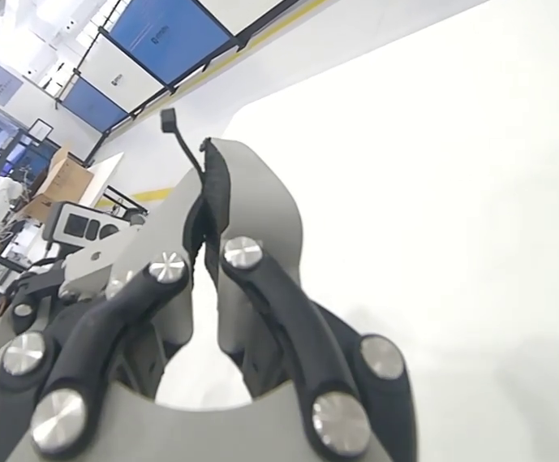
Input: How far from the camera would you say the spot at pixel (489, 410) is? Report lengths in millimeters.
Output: 247 mm
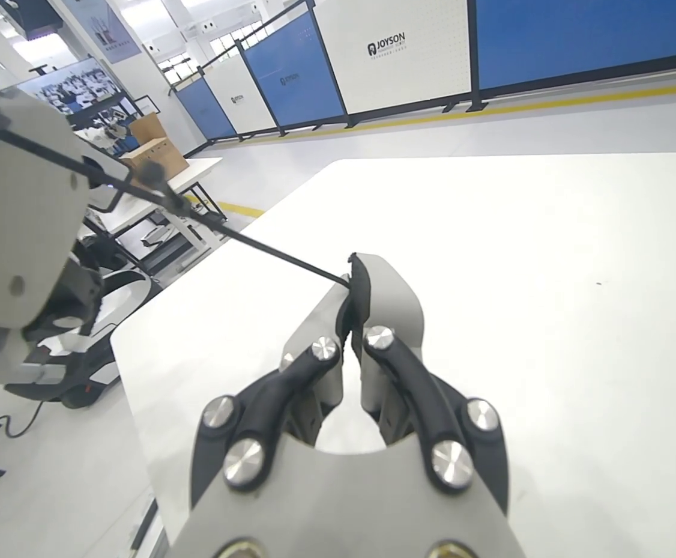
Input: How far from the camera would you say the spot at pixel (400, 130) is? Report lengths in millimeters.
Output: 2232 mm
